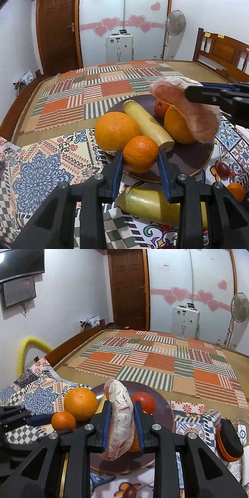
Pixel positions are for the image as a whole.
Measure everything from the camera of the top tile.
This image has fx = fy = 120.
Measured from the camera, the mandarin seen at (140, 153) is 10.2 centimetres away.
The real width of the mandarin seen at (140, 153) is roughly 3.1 centimetres.
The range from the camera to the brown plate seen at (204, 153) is 16.3 centimetres.
